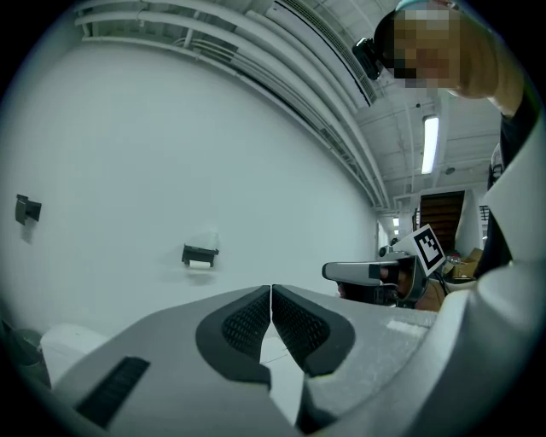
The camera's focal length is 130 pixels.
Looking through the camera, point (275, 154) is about forty-three inches away.
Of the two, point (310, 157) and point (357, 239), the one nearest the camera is point (310, 157).
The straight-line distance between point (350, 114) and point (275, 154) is forty inches.
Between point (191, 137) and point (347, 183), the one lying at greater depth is point (347, 183).
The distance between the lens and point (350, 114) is forty-two inches.
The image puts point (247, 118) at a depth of thirty-seven inches.
